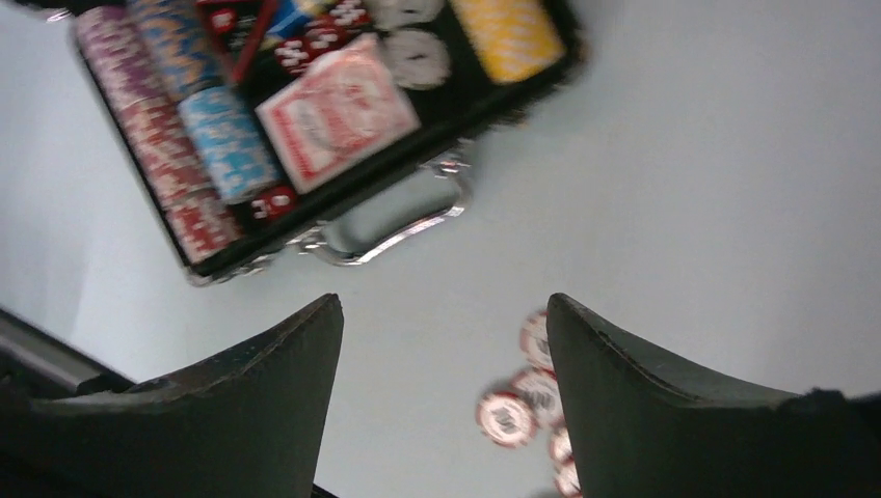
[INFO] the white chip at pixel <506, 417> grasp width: 4 cm
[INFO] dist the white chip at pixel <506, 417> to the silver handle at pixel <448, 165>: 17 cm
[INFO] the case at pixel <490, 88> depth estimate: 24 cm
